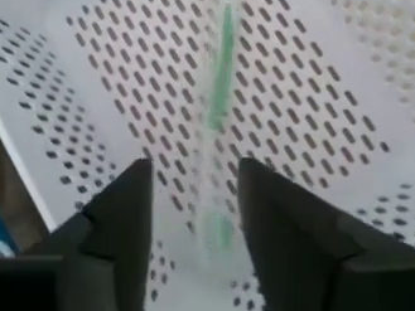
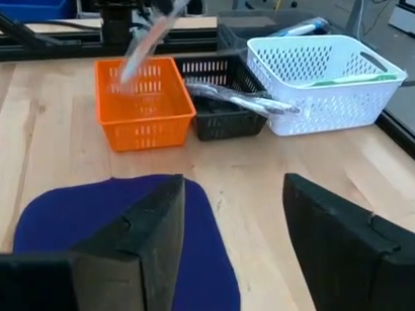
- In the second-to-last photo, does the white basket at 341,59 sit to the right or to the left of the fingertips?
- Right
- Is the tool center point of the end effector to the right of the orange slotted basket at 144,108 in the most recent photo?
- Yes
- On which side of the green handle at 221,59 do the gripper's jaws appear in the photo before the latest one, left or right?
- Left
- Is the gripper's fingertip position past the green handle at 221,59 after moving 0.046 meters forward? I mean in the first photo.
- No
